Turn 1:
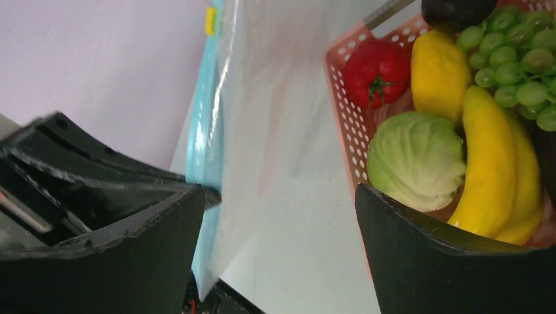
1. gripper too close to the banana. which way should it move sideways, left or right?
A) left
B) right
A)
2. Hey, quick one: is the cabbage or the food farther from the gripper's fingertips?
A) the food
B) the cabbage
A)
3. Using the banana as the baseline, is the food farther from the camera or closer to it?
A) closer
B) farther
B)
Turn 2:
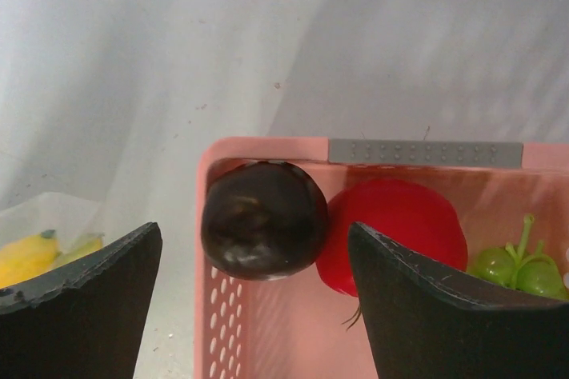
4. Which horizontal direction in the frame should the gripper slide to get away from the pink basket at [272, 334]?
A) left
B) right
A)
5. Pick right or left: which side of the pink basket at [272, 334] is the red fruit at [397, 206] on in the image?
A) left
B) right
B)
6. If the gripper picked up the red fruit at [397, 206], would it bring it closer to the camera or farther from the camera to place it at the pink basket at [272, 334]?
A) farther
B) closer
A)
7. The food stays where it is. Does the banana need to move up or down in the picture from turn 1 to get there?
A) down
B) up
B)
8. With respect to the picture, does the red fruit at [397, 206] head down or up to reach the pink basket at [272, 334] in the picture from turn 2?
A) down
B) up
A)
